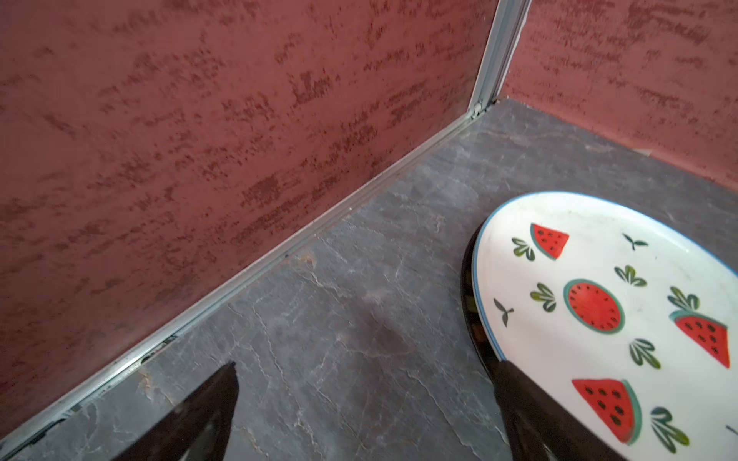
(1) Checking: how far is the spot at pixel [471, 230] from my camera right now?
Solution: 10.7 in
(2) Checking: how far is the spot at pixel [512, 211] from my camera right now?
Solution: 9.2 in
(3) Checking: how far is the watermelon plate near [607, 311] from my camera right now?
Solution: 7.5 in
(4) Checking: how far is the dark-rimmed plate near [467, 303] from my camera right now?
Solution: 7.7 in
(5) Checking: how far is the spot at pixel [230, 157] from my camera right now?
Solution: 8.7 in
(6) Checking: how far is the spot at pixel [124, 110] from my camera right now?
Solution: 6.2 in
